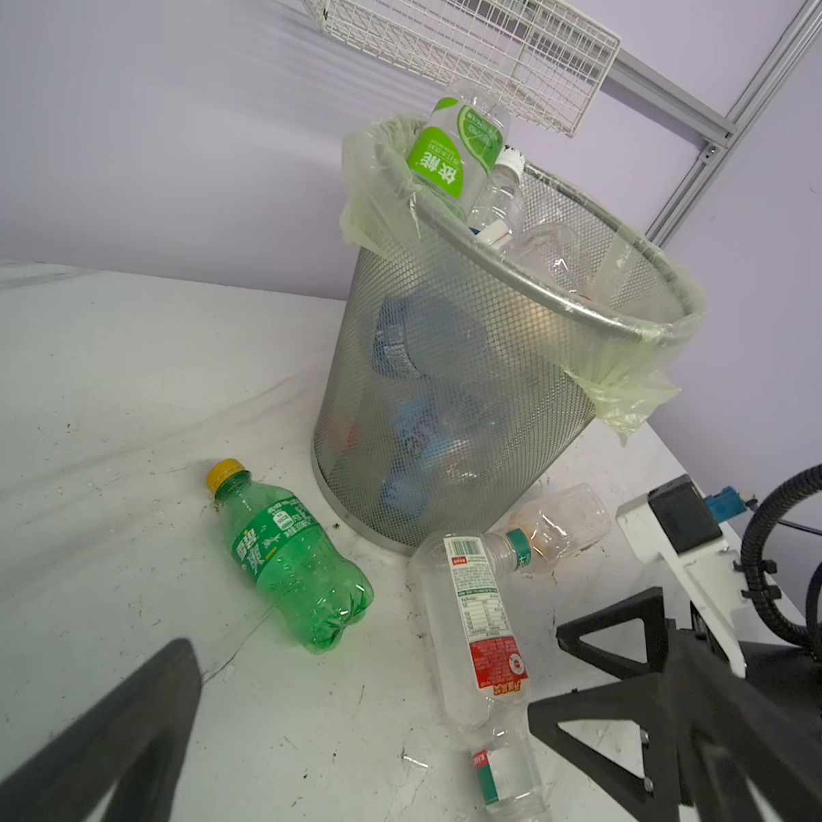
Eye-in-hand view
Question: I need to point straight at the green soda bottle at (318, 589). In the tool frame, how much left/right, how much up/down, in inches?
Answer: Shift 3.1 in to the left and 6.6 in down.

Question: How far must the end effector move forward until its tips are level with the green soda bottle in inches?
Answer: 7.0 in along the approach axis.

